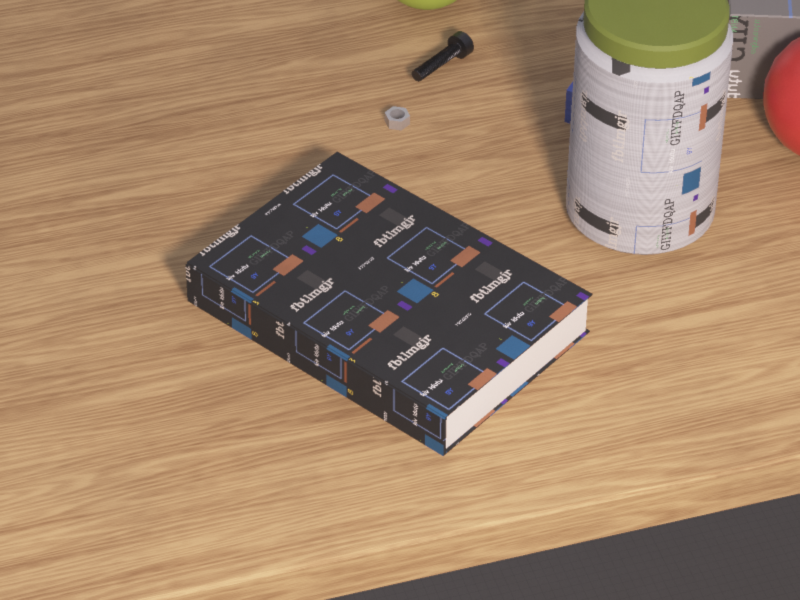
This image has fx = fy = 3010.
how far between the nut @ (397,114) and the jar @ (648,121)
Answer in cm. 20
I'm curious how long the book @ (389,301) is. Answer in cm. 18
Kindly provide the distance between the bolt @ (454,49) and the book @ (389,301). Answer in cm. 24
